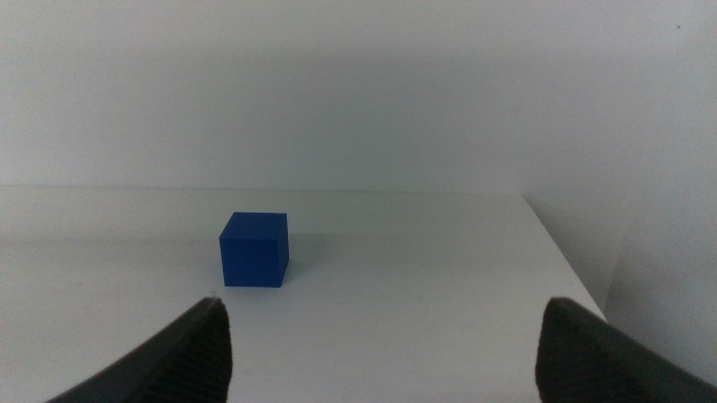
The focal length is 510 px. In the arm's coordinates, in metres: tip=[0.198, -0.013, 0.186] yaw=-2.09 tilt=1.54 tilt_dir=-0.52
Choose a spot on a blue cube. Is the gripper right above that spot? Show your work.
Blue cube: pixel (254, 234)
Where the gripper would land: below the picture
Error right in the picture ≈ -0.096 m
Error up in the picture ≈ 0.300 m
Picture right, in the arm's axes = (cos(yaw), sin(yaw)) = (cos(-2.09), sin(-2.09)) = (-0.496, -0.868)
Picture up, in the arm's axes = (-sin(yaw), cos(yaw)) = (0.868, -0.496)
Move = error right * picture right + error up * picture up = -0.096 * (-0.496, -0.868) + 0.300 * (0.868, -0.496) = (0.308, -0.065) m
New position = tip + move = (0.198, -0.013) + (0.308, -0.065) = (0.506, -0.078) m
Length of the move = sqrt(0.308^2 + (-0.065)^2) = 0.315 m
Lined up (within 0.02 m)? 0.315 >= 0.02, so no
